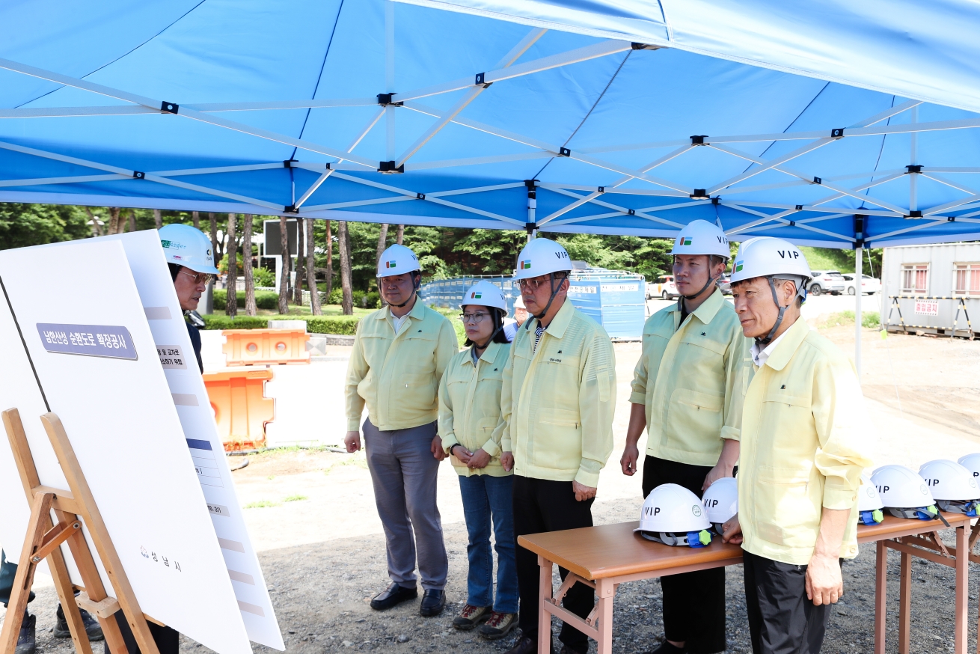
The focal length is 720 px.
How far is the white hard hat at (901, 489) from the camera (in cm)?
333.2
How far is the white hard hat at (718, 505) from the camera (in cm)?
296.1
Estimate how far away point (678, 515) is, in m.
2.885
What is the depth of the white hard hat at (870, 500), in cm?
322.3
